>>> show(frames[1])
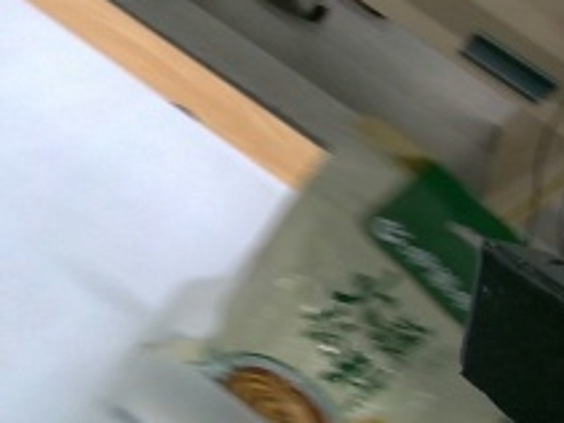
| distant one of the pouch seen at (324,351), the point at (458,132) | the point at (458,132) |
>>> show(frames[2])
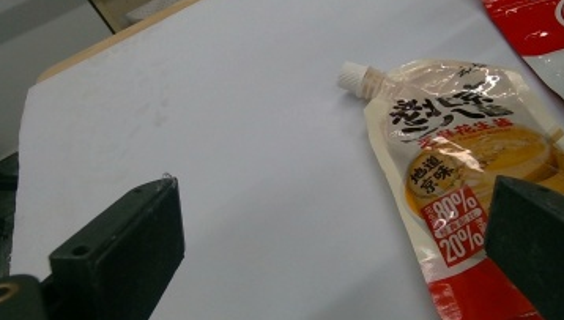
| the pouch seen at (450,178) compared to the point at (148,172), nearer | the pouch seen at (450,178) |
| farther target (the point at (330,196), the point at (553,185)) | the point at (330,196) |
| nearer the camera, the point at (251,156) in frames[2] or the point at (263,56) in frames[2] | the point at (251,156) in frames[2] |
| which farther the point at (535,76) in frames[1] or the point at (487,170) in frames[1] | the point at (487,170) in frames[1] |
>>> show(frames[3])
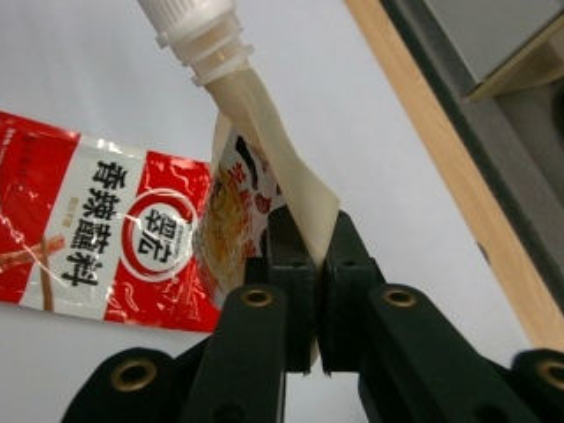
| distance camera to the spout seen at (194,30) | 8.4 centimetres |
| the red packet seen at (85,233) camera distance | 30.4 centimetres |
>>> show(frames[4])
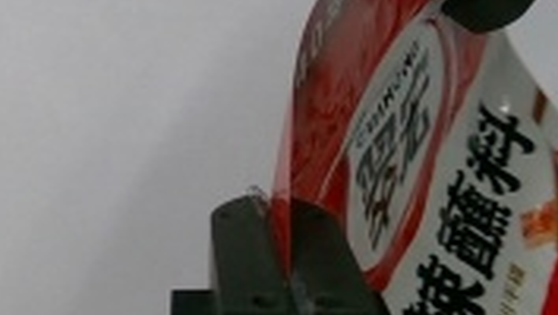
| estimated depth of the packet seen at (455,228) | 20.3 centimetres |
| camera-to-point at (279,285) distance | 8.7 centimetres |
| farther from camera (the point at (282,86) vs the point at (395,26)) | the point at (282,86) |
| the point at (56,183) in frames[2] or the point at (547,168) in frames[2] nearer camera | the point at (547,168) in frames[2] |
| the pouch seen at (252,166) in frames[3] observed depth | 11.8 centimetres |
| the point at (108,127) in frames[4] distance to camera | 36.6 centimetres |
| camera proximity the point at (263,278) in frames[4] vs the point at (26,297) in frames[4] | the point at (263,278) in frames[4] |
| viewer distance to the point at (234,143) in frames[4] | 34.5 centimetres |
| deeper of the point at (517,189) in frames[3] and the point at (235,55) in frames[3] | the point at (517,189) in frames[3] |
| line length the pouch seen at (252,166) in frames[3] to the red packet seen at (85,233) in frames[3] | 24.1 centimetres |
